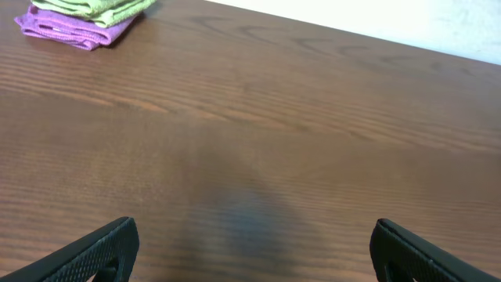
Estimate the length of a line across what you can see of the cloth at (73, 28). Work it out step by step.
True size ≈ 13.5 cm
Edges: (16, 22), (119, 34)
Size in the image = √((119 - 16)² + (34 - 22)²) = 104 px
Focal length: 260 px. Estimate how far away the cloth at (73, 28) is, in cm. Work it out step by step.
Distance = focal length × true size / size in the image = 260 × 13.5 / 104 = 33.8 cm
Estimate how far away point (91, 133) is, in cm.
26.1
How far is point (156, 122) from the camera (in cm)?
29.0
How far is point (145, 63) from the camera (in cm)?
35.5
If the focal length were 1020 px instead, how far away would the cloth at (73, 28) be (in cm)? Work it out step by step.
Distance = focal length × true size / size in the image = 1020 × 13.5 / 104 = 132.4 cm
